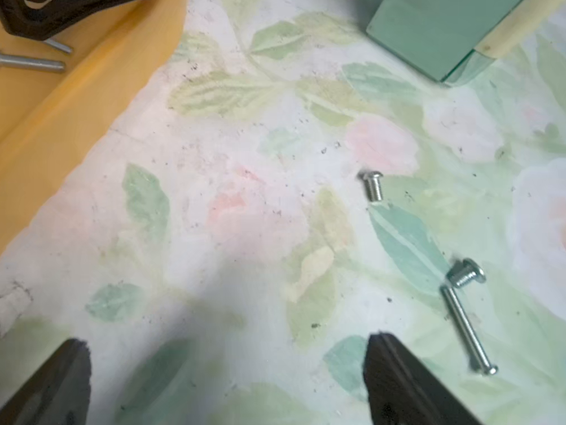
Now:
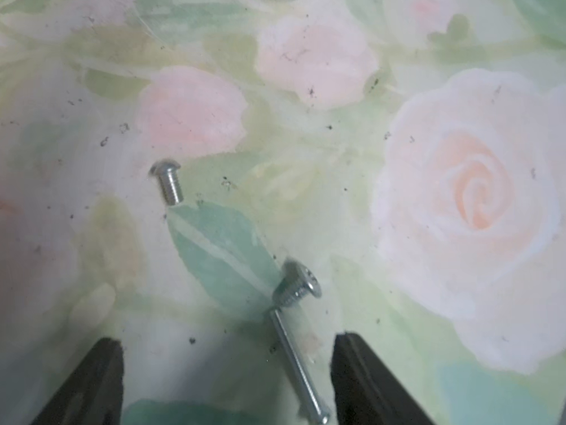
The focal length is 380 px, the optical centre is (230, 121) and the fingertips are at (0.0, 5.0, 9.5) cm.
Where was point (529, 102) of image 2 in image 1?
out of view
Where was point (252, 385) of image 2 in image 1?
[433, 341]
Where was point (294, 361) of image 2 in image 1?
[466, 326]
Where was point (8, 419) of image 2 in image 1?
[256, 328]
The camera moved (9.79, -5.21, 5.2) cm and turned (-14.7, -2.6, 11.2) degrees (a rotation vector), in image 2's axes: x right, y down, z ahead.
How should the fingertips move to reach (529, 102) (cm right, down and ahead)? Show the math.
Same point in image 1: out of view, so can't triangulate
Estimated depth ~ 14.1 cm
Right of the camera = (x - centre x) * depth / focal length = (529 - 230) * 14.1 / 380 = 11.1 cm
Down from the camera = (y - centre y) * depth / focal length = (102 - 121) * 14.1 / 380 = -0.7 cm
From the fingertips = (right, down, depth) - fingertips = (11.1, -0.7, 14.1) - (0.0, 5.0, 9.5) = (11.1, -5.7, 4.6) cm
Would the fingertips close on that exact spot? no
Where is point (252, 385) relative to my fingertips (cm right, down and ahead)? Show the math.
Same point in image 1: (433, 341)
Lens distortion: small
Without the rotation = (433, 341) rotated by (14.7, 2.6, -11.2) degrees = (463, 189)
Parallax in x = 463 - 252 = 211 px
Pixels from centre = 463 - 230 = 233 px
Depth = (focal length * move right - pixels from centre * move ahead) / parallax = (380 * 9.79 - 233 * 5.2) / 211 = (3720.2 - 1211.6) / 211 = 2508.6 / 211 = 11.9 cm
Right of the camera ~ 0.7 cm
Down from the camera ~ 7.7 cm
From the fingertips = (right, down, depth) - fingertips = (0.7, 7.7, 11.9) - (0.0, 5.0, 9.5) = (0.7, 2.7, 2.4) cm
Would the fingertips close on that exact spot? no
